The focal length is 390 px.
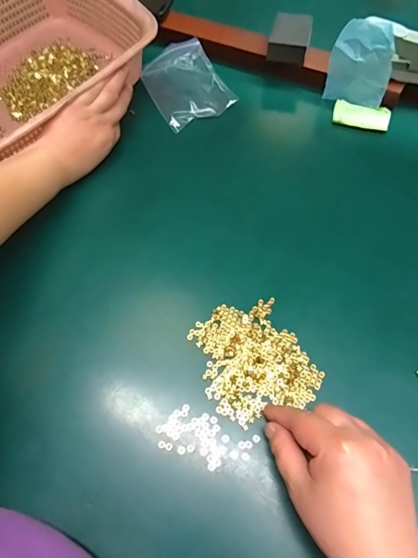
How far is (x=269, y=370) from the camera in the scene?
1.121 ft

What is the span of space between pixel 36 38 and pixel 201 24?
0.770 ft

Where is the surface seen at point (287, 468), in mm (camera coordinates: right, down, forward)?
(55, 134, 273)

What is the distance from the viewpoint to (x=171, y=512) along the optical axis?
29.9 centimetres

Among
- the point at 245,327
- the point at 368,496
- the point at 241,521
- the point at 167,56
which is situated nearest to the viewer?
the point at 368,496

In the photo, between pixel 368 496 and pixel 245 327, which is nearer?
pixel 368 496

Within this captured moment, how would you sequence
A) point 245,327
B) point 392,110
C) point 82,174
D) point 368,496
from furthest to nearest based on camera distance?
point 392,110 > point 82,174 > point 245,327 > point 368,496

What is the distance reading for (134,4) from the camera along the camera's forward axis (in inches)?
18.45

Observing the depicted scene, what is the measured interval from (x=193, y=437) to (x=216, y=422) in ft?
0.073

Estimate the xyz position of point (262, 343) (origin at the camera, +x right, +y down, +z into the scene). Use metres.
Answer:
(0.049, 0.059, 0.354)

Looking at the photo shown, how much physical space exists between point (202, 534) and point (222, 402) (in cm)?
9.6

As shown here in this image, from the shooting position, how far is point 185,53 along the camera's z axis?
54.2 centimetres

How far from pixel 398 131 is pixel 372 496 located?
42.2 centimetres

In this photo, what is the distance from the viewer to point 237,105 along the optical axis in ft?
1.653

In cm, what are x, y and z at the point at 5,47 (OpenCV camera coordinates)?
(-27.9, -31.7, 53.0)

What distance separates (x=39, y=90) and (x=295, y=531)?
57.3cm

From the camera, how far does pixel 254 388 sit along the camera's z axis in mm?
335

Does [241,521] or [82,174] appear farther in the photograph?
[82,174]

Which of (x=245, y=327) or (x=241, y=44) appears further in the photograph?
(x=241, y=44)

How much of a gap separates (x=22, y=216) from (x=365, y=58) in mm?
433

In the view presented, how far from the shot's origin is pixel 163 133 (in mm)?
496

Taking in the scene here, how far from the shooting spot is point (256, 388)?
1.099ft

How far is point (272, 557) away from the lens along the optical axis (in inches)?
11.00
